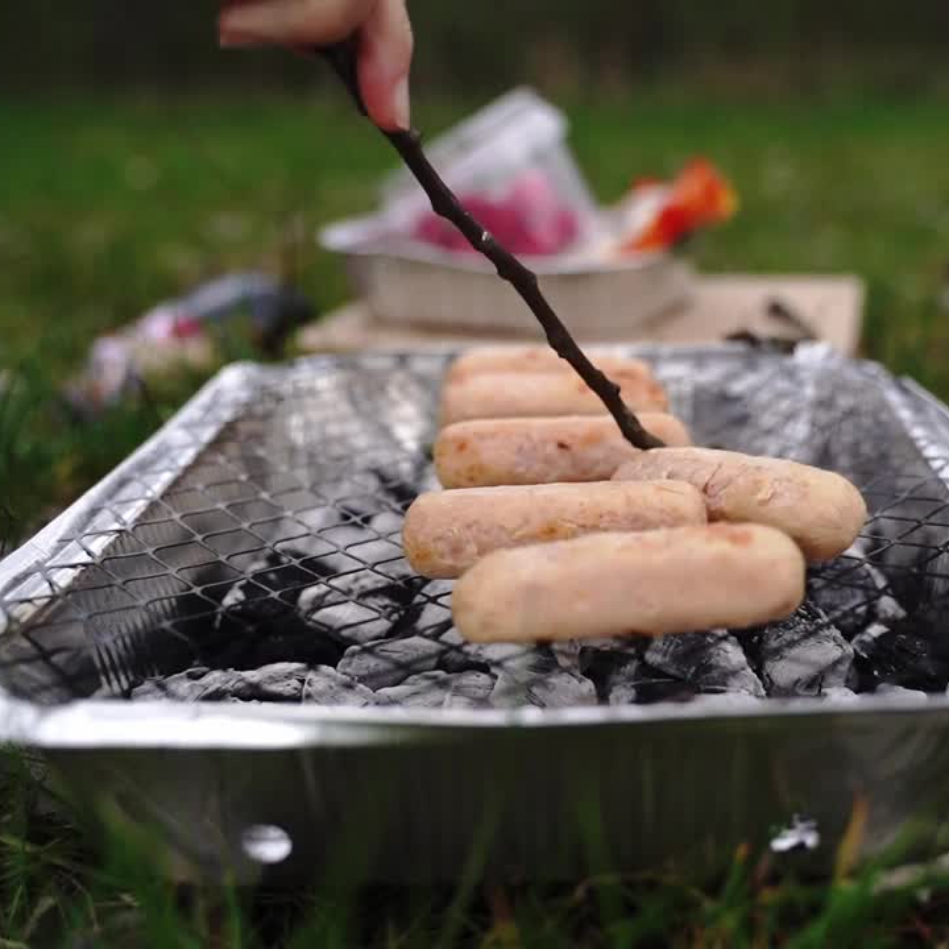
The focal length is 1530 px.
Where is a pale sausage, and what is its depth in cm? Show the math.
Location: (630, 584)
Edge pixels: (452, 601), (803, 568)
Size in the image = √((803 - 452)² + (601 - 568)²) = 353 px
True size ≈ 9.1 cm
Distance = focal length · true size / size in the image = 1530 · 9.1 / 353 = 39.4 cm
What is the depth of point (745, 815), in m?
0.374
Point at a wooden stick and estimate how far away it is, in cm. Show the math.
Location: (492, 253)
Edge pixels: (327, 48), (651, 446)
Size in the image = √((651 - 327)² + (446 - 48)²) = 513 px
True size ≈ 15.3 cm
Distance = focal length · true size / size in the image = 1530 · 15.3 / 513 = 45.6 cm
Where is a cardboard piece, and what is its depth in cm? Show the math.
Location: (679, 324)
Edge pixels: (299, 340), (862, 305)
Size in the image = √((862 - 299)² + (340 - 305)²) = 564 px
True size ≈ 31.3 cm
Distance = focal length · true size / size in the image = 1530 · 31.3 / 564 = 84.9 cm
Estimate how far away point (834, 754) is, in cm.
36.4
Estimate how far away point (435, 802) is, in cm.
36.9
